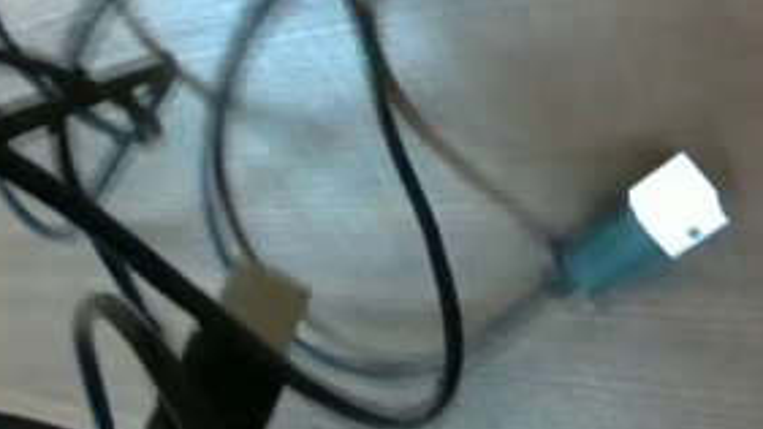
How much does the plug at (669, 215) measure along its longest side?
34 mm.
